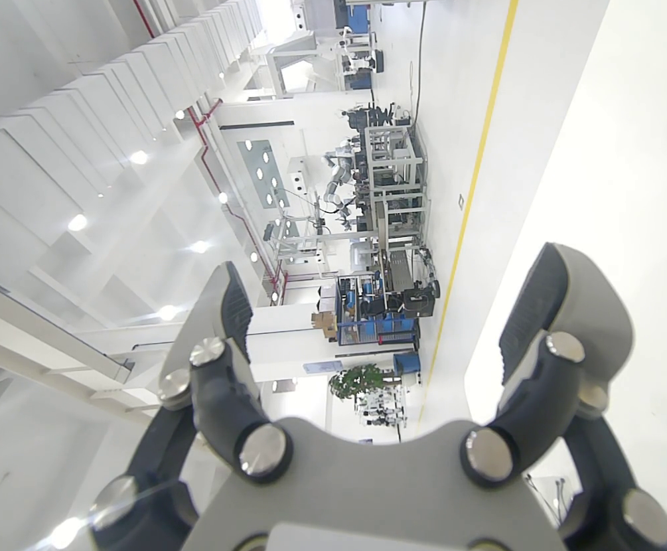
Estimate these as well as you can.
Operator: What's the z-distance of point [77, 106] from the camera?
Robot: 815.2 centimeters
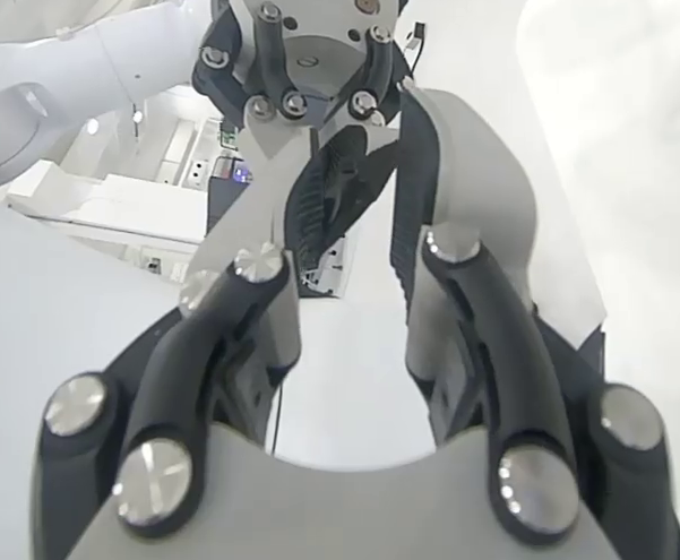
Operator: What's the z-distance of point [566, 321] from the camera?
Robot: 156.9 centimeters
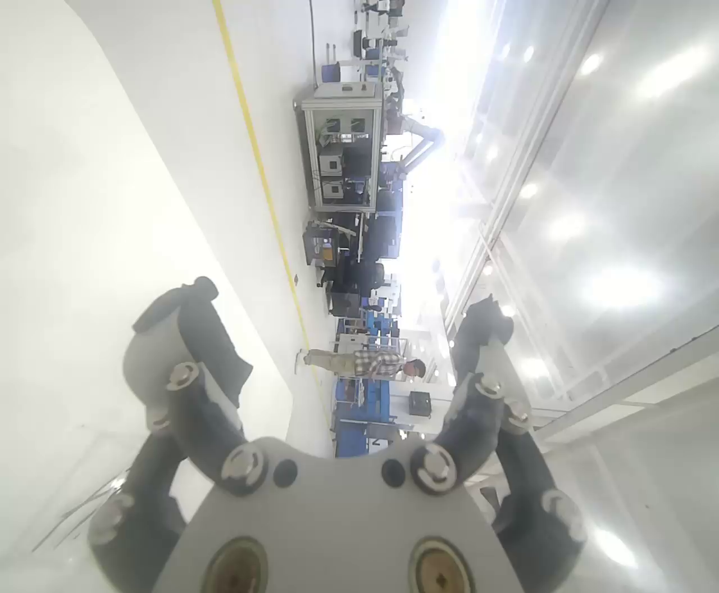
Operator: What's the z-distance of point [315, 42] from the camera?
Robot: 339.6 centimeters
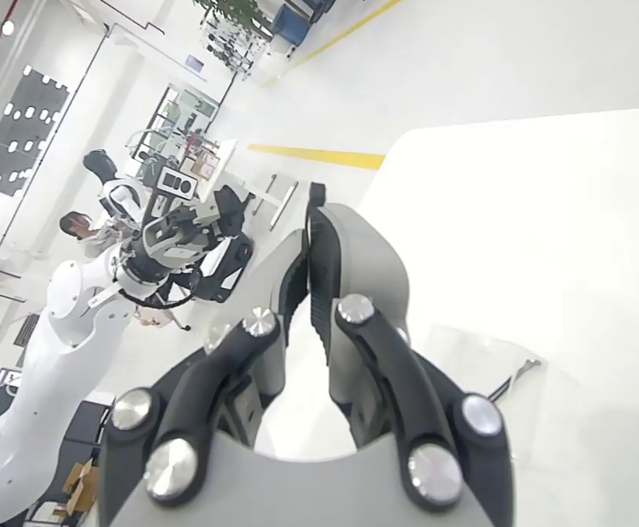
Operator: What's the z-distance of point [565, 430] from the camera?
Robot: 29.6 centimeters
